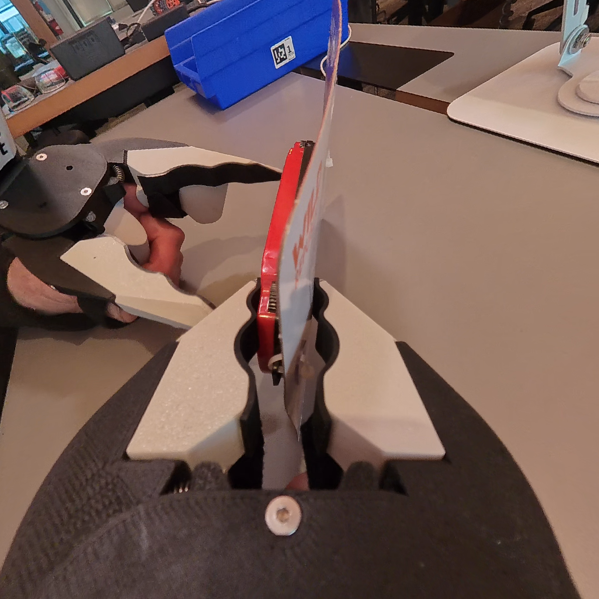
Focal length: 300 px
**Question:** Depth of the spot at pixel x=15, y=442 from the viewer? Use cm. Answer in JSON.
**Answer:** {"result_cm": 21.5}

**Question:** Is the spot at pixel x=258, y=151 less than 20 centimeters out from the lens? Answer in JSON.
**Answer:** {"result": false}

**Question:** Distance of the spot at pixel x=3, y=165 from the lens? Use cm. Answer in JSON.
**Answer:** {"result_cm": 16.5}

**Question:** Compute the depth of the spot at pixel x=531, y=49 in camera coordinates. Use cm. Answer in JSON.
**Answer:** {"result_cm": 35.5}

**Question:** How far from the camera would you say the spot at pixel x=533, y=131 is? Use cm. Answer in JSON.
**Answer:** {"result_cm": 26.3}

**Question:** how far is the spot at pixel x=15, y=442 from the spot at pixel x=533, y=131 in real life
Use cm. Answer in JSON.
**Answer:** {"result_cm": 48.7}

